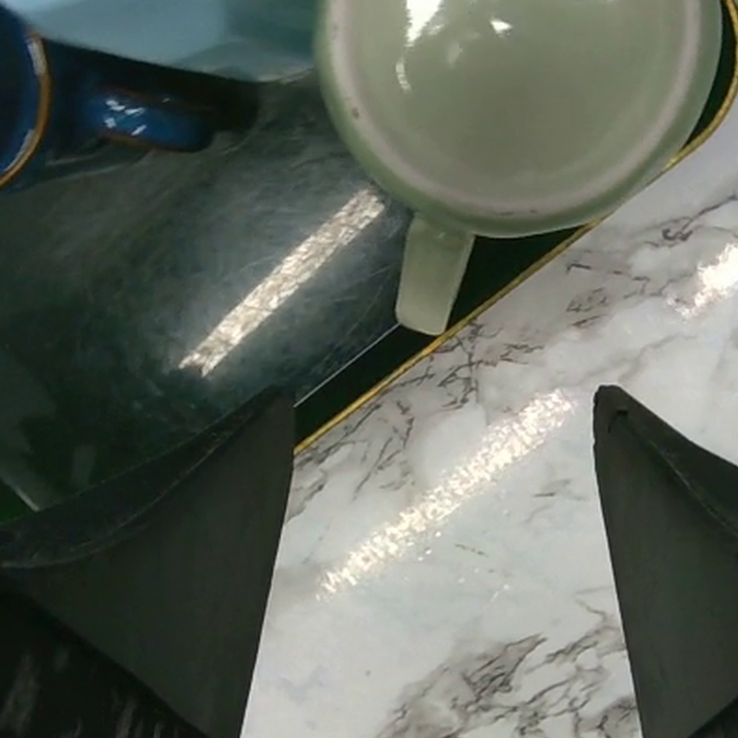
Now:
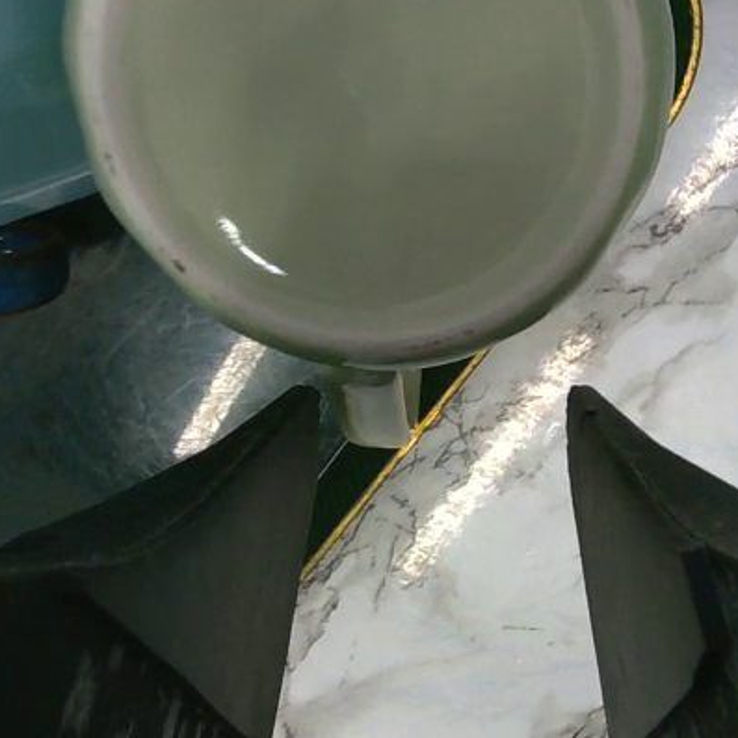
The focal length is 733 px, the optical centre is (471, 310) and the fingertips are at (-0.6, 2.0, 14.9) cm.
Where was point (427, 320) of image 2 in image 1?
[505, 196]
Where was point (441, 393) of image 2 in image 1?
[466, 313]
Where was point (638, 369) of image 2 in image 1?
[626, 345]
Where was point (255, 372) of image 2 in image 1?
[322, 265]
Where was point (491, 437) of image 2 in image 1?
[492, 372]
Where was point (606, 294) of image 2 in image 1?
[616, 276]
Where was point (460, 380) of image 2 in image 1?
[481, 308]
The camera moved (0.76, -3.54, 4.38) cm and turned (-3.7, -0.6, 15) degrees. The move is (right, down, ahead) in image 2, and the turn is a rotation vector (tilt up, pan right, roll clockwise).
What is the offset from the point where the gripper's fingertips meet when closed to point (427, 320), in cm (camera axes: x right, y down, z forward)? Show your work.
Match in image 1: (505, 196)
Lens distortion: small
Corrected for the turn = (505, 196) rotated by (3.7, 0.6, -15) degrees = (476, 141)
Shift in y = 141 - 320 = -179 px
Pixels from centre = 141 - 310 = -169 px
Depth = (focal length * move down - pixels from centre * move ahead) / shift = (733 * (-3.54) - (-169) * 4.38) / (-179) = (-2594.82 - (-740.22)) / (-179) = -1854.6 / (-179) = 10.4 cm
Right of the camera = (x - centre x) * depth / focal length = (427 - 471) * 10.4 / 733 = -0.6 cm
Down from the camera = (y - centre y) * depth / focal length = (320 - 310) * 10.4 / 733 = 0.1 cm
Offset = (right, down, depth) - fingertips = (-0.6, 0.1, 10.4) - (-0.6, 2.0, 14.9) = (0.0, -1.9, -4.5) cm
Would closing now pinch that exact spot? no
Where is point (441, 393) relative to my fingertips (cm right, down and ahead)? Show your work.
Match in image 1: (466, 313)
Lens distortion: small
Corrected for the turn = (466, 313) rotated by (3.7, 0.6, -15) degrees = (468, 266)
Shift in y = 266 - 393 = -127 px
Pixels from centre = 266 - 310 = -44 px
Depth = (focal length * move down - pixels from centre * move ahead) / shift = (733 * (-3.54) - (-44) * 4.38) / (-127) = (-2594.82 - (-192.72)) / (-127) = -2402.1 / (-127) = 18.9 cm
Right of the camera = (x - centre x) * depth / focal length = (441 - 471) * 18.9 / 733 = -0.8 cm
Down from the camera = (y - centre y) * depth / focal length = (393 - 310) * 18.9 / 733 = 2.1 cm
Offset = (right, down, depth) - fingertips = (-0.8, 2.1, 18.9) - (-0.6, 2.0, 14.9) = (-0.2, 0.1, 4.0) cm
Would closing now pinch that exact spot? no
